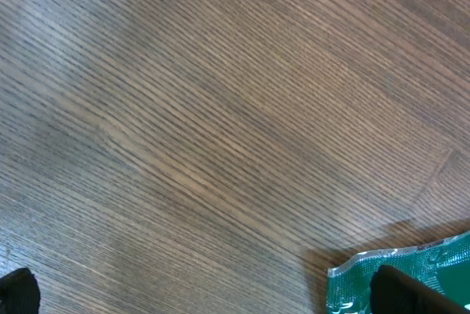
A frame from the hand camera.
The dark green packet near (463, 265), relative to the gripper: left side or right side?
right
I want to know how far the dark green packet near (463, 265) is from the camera. [inches]
~7 inches
